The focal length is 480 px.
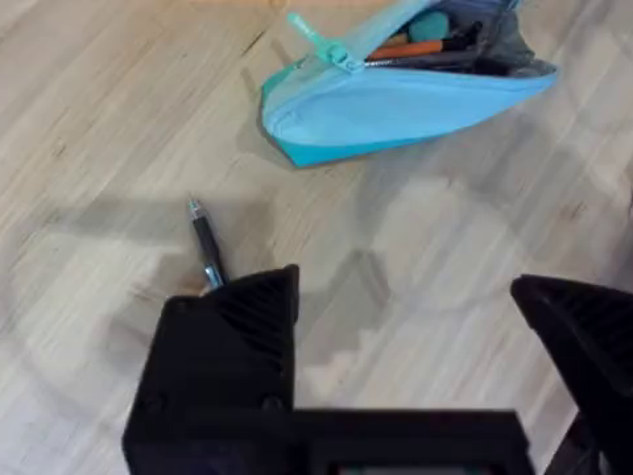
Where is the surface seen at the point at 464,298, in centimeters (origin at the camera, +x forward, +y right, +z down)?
(44.3, 13.5, 5.6)

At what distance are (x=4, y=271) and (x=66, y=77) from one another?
15.1 cm

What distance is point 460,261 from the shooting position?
0.444 m

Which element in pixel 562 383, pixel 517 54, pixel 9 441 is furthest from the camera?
pixel 562 383

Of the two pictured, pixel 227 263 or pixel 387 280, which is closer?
pixel 227 263

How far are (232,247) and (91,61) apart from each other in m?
0.178

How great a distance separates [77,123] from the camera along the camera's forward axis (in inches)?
14.06

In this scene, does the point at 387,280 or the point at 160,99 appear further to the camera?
the point at 387,280

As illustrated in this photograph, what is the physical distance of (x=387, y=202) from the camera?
0.426m

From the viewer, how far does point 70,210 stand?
352 mm

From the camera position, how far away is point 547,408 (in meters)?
0.463

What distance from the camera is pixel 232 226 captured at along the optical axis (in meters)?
0.386

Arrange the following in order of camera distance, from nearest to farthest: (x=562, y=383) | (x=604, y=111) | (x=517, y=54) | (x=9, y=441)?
(x=9, y=441), (x=517, y=54), (x=562, y=383), (x=604, y=111)

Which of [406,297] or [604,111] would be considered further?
[604,111]

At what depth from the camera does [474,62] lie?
0.423m

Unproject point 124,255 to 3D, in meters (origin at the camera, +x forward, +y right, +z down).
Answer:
(0.361, -0.146, 0.014)

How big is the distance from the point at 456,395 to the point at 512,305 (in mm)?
99

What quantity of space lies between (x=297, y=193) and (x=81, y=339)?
202 mm

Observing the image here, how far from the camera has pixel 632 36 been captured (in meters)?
0.518

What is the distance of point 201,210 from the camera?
37.9 cm

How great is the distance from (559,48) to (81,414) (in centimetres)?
54.3

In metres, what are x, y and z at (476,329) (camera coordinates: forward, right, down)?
(0.445, 0.147, 0.084)

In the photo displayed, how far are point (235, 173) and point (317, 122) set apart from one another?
0.264ft
